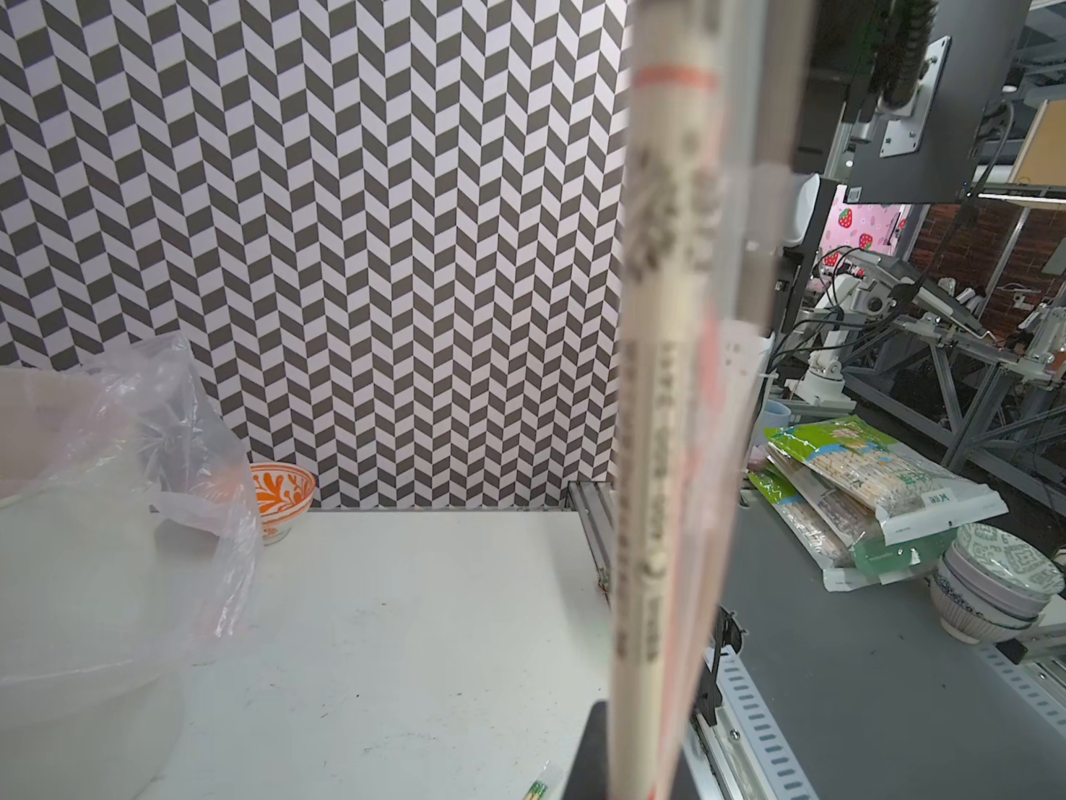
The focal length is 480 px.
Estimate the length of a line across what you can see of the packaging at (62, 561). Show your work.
True size ≈ 19.9 cm
Endpoints: (51, 372), (71, 712)
Size in the image = √((71 - 51)² + (712 - 372)²) = 341 px
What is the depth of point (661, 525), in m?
0.056
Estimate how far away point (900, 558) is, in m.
0.659
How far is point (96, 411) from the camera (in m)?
0.283
